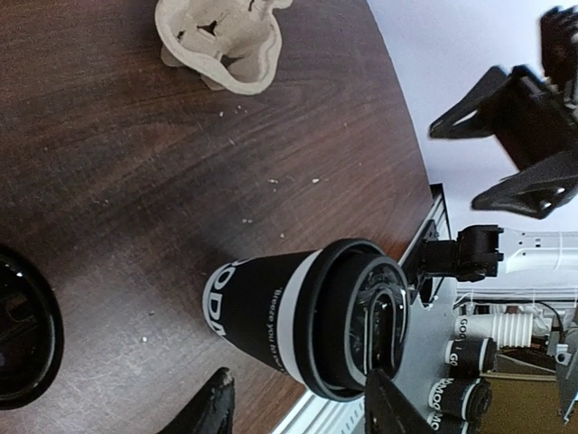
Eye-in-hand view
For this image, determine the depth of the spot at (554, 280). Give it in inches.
21.9 inches
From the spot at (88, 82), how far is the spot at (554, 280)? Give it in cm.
89.9 centimeters
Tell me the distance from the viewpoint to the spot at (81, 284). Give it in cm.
14.9 centimeters
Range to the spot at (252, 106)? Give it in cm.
26.0 centimeters
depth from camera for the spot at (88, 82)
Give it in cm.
15.3 centimeters
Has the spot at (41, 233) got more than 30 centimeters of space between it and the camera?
No
